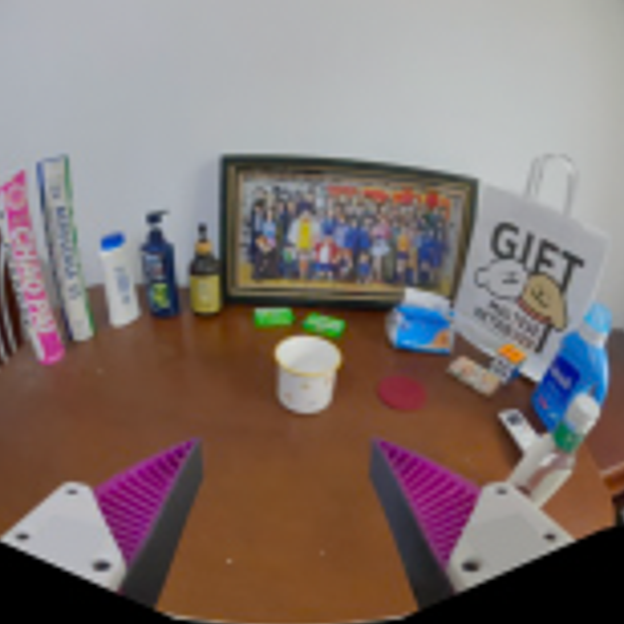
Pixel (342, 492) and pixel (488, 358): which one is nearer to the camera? pixel (342, 492)
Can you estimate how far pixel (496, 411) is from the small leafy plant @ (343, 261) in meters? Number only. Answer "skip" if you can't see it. skip
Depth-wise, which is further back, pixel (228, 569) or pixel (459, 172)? pixel (459, 172)
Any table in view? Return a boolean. true
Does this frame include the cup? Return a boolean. true
